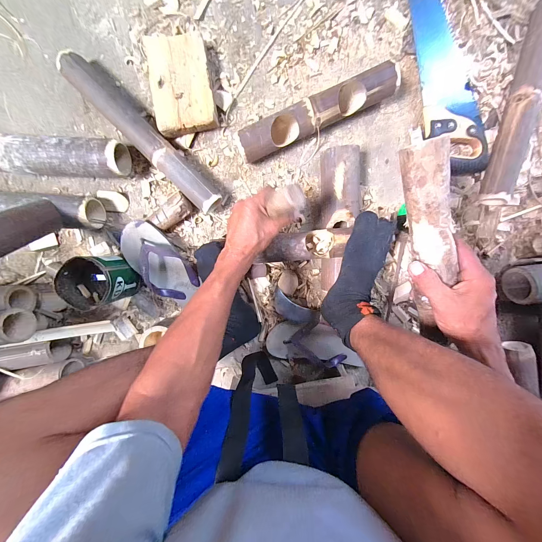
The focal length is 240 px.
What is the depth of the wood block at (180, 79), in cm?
47.4
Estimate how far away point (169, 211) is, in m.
0.50
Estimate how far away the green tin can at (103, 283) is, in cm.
50.5
